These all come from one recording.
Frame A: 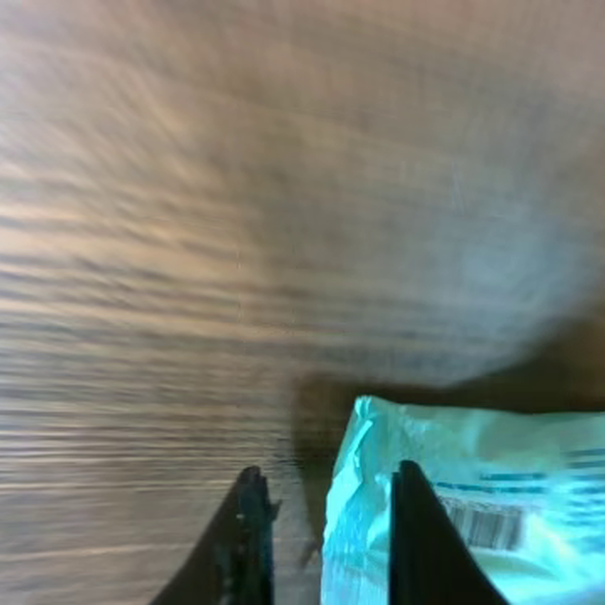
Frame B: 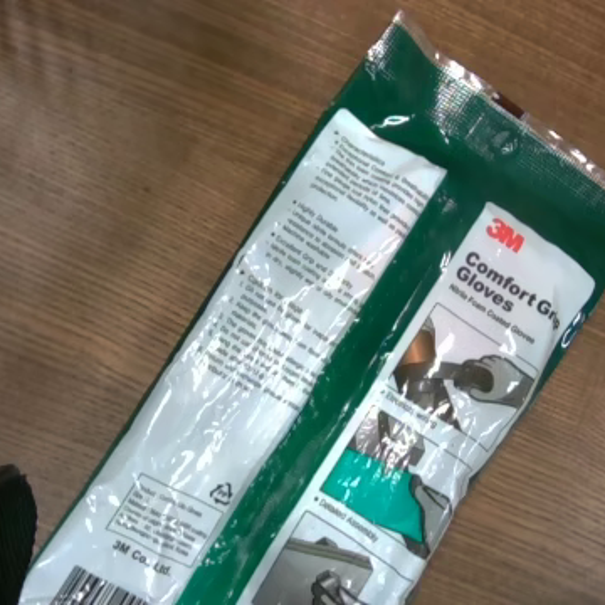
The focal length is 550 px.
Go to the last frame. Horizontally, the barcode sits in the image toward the left.
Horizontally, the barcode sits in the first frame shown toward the right.
